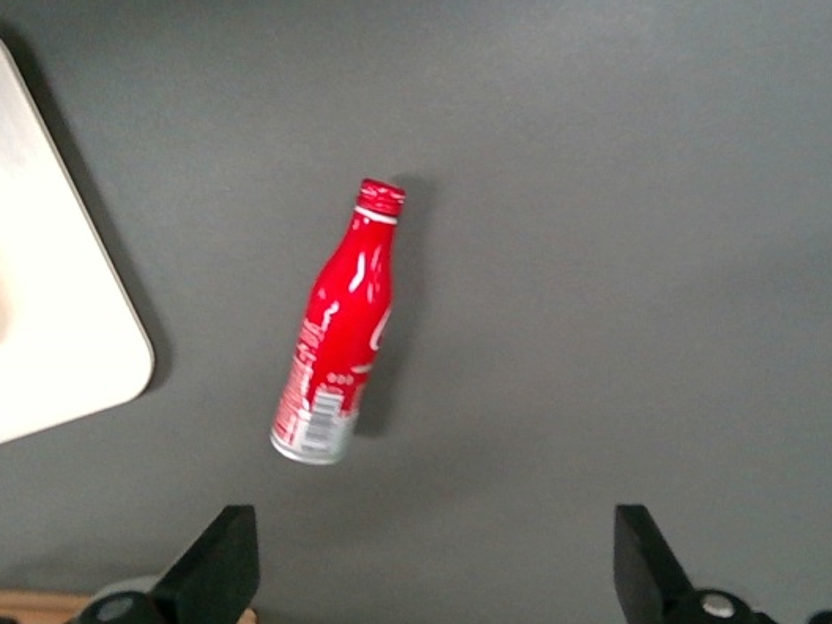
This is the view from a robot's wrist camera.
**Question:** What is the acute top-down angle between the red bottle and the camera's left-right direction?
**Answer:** About 72°.

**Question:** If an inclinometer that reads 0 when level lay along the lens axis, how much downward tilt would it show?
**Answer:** About 75°.

